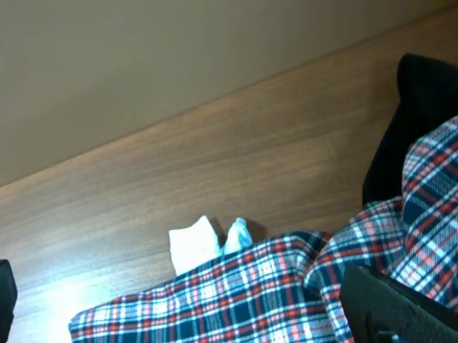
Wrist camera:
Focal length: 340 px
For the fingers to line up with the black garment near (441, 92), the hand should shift 301 mm to the right.
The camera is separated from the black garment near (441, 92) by 398 mm.
